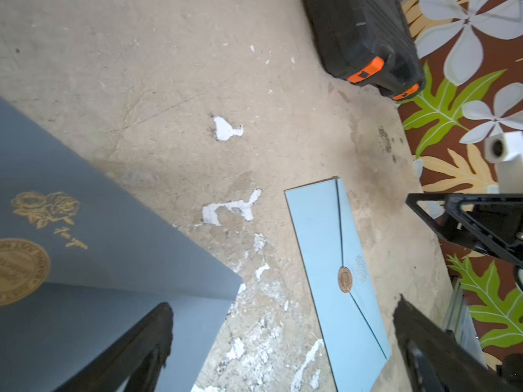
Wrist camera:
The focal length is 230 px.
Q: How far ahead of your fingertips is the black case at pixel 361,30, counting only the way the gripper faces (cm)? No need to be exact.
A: 30 centimeters.
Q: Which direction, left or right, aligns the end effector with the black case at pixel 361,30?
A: Right.
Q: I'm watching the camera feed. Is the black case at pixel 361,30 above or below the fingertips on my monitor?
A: Above.
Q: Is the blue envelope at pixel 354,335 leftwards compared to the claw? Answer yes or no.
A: No.
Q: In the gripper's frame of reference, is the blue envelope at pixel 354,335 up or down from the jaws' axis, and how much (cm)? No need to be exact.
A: Down by 17 centimeters.
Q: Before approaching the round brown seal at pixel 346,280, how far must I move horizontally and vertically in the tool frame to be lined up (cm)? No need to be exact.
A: Right by 7 centimeters, then down by 13 centimeters.
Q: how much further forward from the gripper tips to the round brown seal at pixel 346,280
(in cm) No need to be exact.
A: 13 centimeters.
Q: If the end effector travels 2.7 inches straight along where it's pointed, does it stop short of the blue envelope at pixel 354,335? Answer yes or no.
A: Yes.
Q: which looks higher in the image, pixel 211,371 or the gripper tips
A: The gripper tips.
